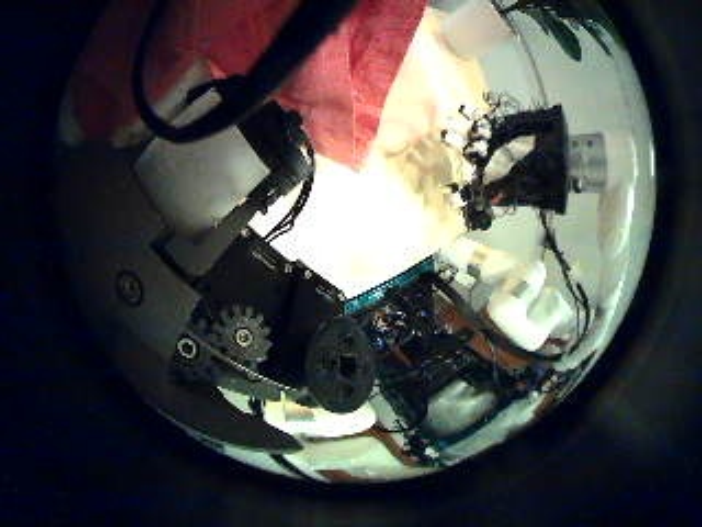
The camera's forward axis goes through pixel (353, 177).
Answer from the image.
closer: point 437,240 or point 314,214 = point 314,214
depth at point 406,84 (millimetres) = 349
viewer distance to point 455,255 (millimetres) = 406
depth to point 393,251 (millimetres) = 362
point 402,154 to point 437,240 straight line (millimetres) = 258
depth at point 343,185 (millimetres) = 317
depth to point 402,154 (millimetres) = 354
